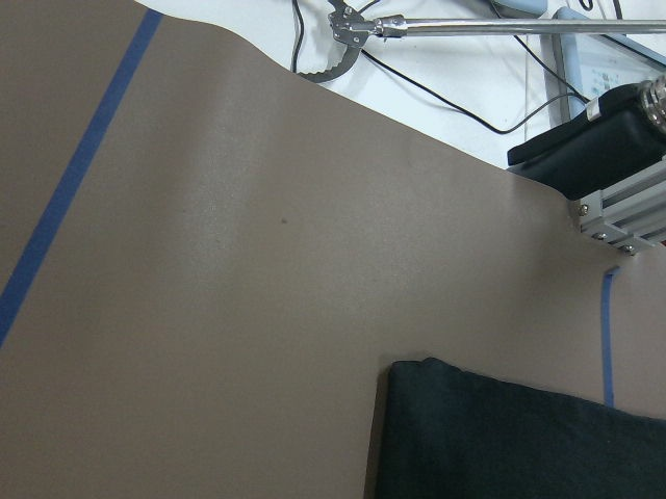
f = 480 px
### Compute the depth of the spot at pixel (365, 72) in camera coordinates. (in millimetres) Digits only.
526

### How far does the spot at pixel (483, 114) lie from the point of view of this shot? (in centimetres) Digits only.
58.0

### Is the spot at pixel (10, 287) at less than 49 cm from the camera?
yes

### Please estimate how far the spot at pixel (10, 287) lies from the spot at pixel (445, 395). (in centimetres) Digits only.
25.2

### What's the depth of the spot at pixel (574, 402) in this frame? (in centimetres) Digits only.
34.9

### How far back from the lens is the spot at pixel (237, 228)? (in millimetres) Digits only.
294

